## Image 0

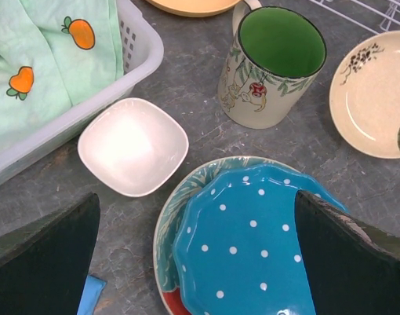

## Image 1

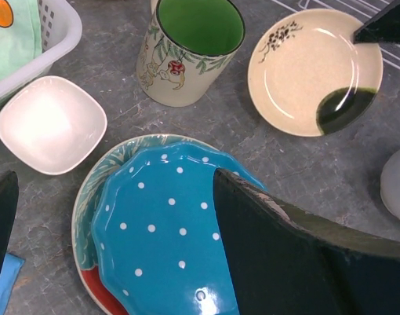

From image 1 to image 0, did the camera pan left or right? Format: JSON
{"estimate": "left"}

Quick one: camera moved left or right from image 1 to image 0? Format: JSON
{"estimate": "left"}

